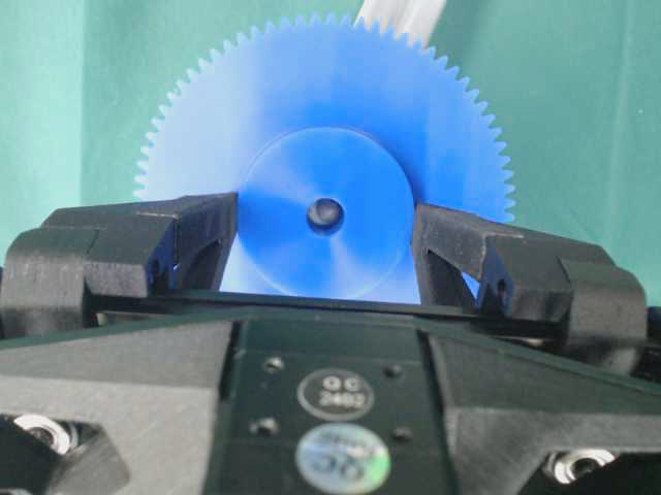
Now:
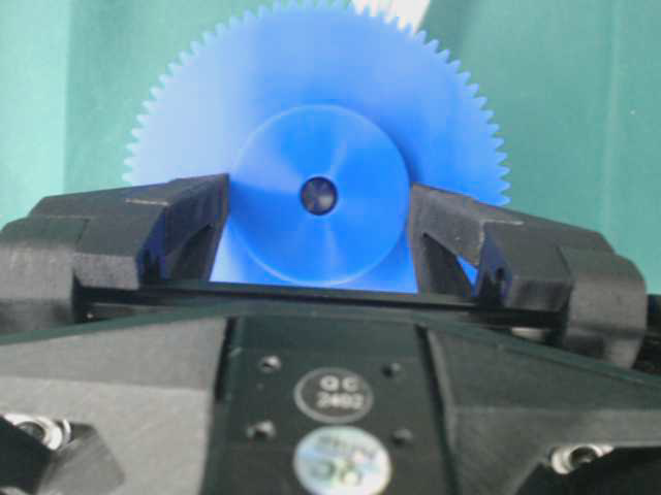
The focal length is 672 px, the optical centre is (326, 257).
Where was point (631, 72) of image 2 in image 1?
[640, 73]
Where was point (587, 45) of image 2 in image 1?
[597, 45]
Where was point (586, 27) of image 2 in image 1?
[597, 26]
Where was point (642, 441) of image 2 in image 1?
moved
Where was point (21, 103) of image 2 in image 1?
[37, 97]
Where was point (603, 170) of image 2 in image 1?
[609, 169]
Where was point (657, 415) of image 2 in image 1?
moved
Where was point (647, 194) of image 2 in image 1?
[650, 193]
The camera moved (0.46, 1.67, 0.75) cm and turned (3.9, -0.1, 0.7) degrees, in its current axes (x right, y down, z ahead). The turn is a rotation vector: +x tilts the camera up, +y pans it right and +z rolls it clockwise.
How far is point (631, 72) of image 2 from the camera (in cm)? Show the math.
In image 1: (640, 73)
Lens distortion: small
Corrected for the turn = (640, 73) rotated by (-3.9, 0.1, -0.7) degrees = (634, 117)
Shift in y = 117 - 72 = 45 px
Pixels from centre = 117 - 257 = -140 px
Depth = (focal length * move down - pixels from centre * move ahead) / shift = (672 * 1.67 - (-140) * 0.75) / 45 = (1122.24 - (-105)) / 45 = 1227.24 / 45 = 27.3 cm
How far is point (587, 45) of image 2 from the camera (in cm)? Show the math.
In image 1: (597, 45)
Lens distortion: small
Corrected for the turn = (597, 45) rotated by (-3.9, 0.1, -0.7) degrees = (591, 91)
Shift in y = 91 - 45 = 46 px
Pixels from centre = 91 - 257 = -166 px
Depth = (focal length * move down - pixels from centre * move ahead) / shift = (672 * 1.67 - (-166) * 0.75) / 46 = (1122.24 - (-124.5)) / 46 = 1246.74 / 46 = 27.1 cm
